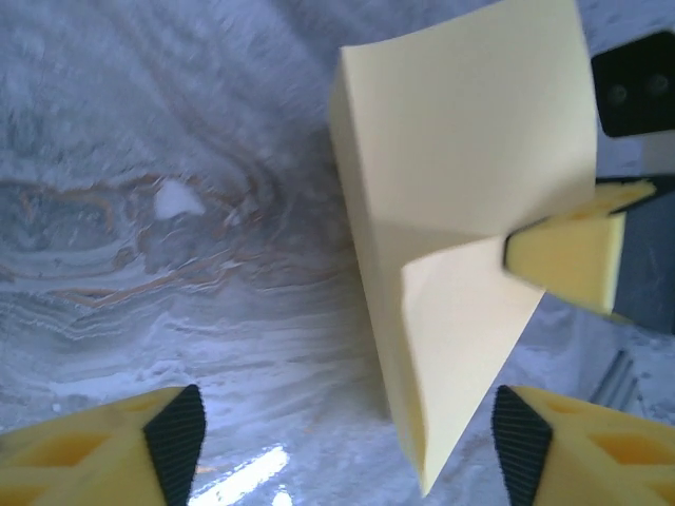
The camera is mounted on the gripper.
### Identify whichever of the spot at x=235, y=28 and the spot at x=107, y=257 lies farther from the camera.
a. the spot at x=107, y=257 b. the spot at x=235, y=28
b. the spot at x=235, y=28

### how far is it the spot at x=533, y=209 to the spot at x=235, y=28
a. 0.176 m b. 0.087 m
a. 0.176 m

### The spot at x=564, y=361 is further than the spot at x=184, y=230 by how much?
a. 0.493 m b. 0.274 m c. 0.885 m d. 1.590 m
b. 0.274 m

